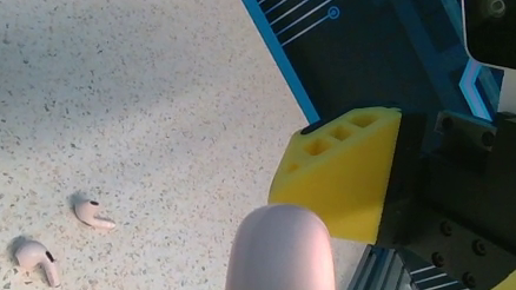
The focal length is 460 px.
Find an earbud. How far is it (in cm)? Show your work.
Pixel: (31, 254)
Edge pixels: (18, 248), (57, 271)
Size in the image = √((57 - 18)² + (271 - 248)²) = 45 px
True size ≈ 2.5 cm
Depth = focal length × true size / size in the image = 460 × 2.5 / 45 = 25.6 cm
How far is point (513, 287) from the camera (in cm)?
10.1
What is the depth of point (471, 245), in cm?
17.8
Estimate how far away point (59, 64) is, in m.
0.347
